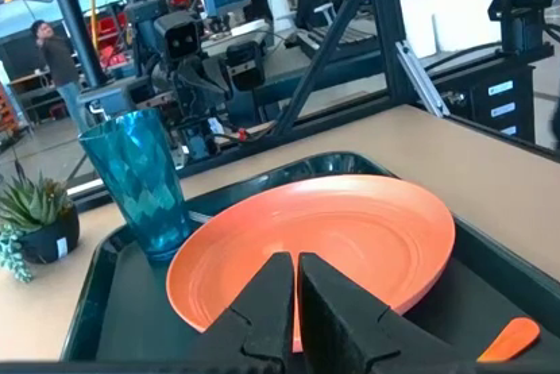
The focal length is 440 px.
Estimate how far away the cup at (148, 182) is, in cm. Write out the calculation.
Physical span ≈ 8.0 cm
Edges: (115, 201), (174, 168)
Span in the image = √((174 - 115)² + (201 - 168)²) = 68 px
Distance = focal length · physical span / span in the image = 440 · 8.0 / 68 = 51.8 cm
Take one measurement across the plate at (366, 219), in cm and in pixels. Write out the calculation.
Physical span ≈ 25.9 cm
Edges: (173, 261), (453, 236)
Span in the image = √((453 - 173)² + (261 - 236)²) = 281 px
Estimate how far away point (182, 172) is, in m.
0.77
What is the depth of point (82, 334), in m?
0.42
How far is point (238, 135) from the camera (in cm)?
86.6
